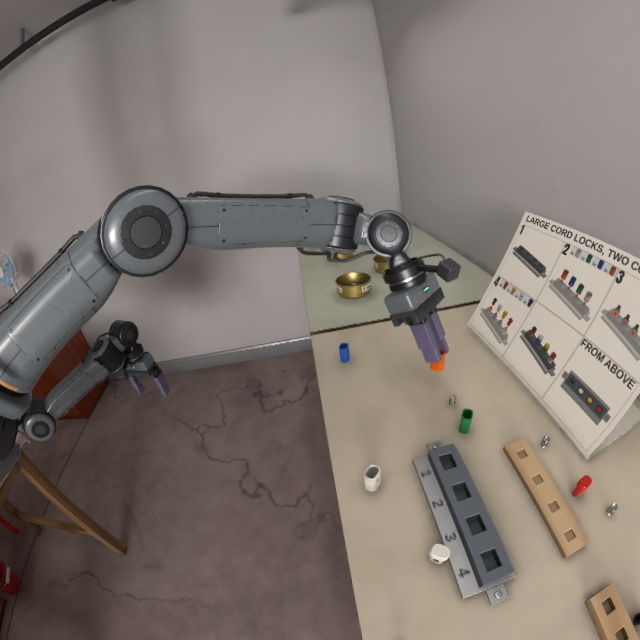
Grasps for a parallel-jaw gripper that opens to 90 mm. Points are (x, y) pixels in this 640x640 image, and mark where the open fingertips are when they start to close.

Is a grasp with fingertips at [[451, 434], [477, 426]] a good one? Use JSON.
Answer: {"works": true}

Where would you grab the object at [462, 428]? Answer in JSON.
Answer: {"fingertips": [[452, 424], [474, 434]]}

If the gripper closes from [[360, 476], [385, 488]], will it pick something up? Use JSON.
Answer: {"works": true}

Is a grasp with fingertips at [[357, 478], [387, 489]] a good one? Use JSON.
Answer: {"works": true}

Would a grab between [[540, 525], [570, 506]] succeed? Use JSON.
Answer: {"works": true}

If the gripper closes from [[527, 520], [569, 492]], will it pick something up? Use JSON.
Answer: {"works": false, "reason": "blocked"}

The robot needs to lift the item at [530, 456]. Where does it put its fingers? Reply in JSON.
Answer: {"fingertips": [[526, 503], [559, 486]]}

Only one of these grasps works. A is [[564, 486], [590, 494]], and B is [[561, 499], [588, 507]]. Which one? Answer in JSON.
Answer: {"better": "A", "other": "slips"}

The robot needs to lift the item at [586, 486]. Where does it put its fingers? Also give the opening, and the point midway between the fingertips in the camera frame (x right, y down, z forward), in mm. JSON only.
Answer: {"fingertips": [[570, 482], [586, 499]], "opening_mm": 39, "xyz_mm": [359, 238, 291]}

